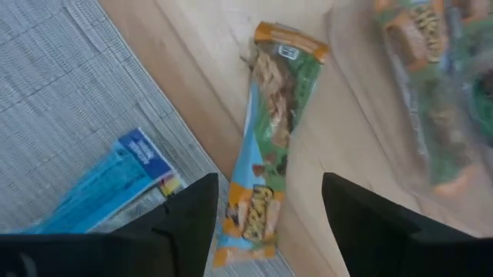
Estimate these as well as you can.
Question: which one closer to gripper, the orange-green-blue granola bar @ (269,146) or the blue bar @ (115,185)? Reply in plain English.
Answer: The orange-green-blue granola bar is nearest.

